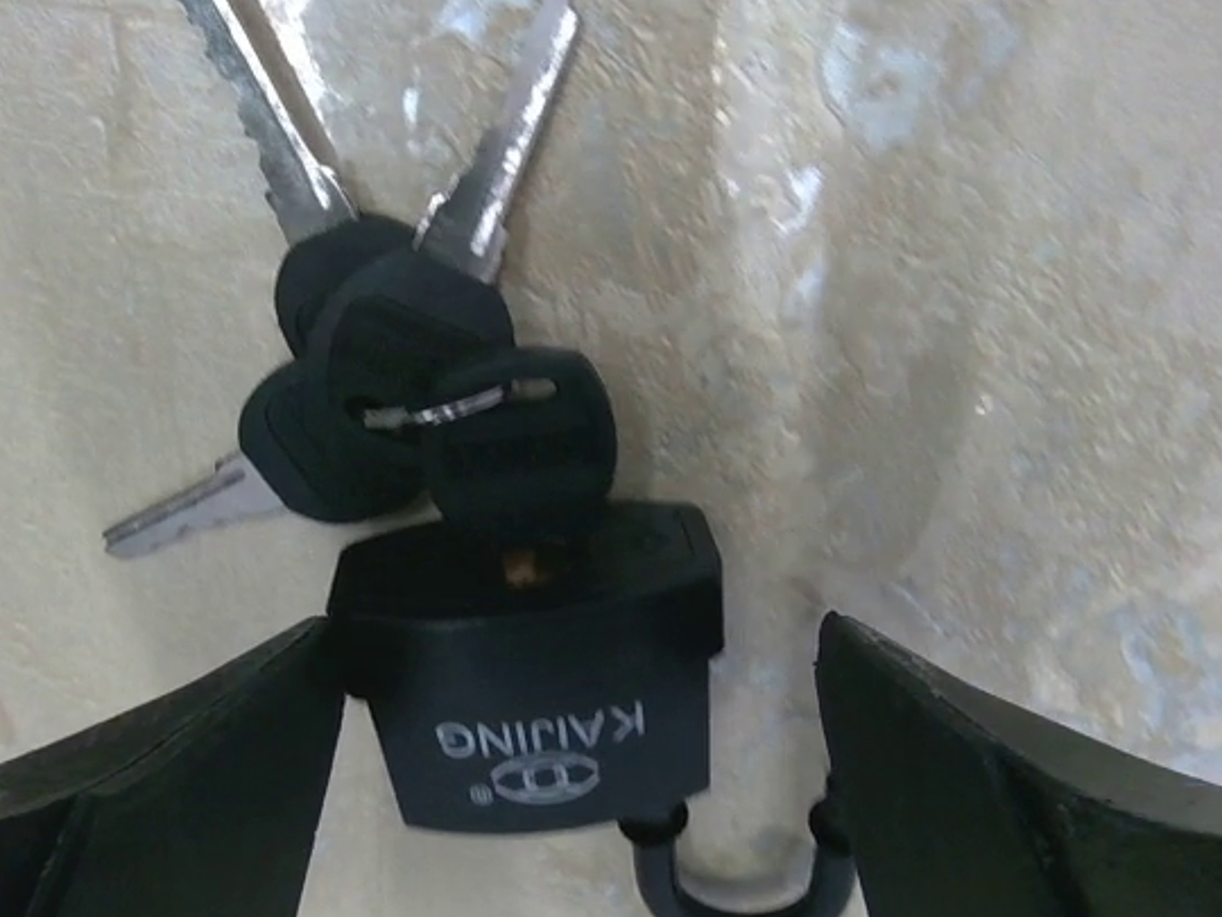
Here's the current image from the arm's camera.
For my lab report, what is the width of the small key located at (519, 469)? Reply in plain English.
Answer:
It's about 26 mm across.
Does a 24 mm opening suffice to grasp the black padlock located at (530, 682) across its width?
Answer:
no
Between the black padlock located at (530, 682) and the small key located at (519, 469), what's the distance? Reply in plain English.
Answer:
About 31 mm.
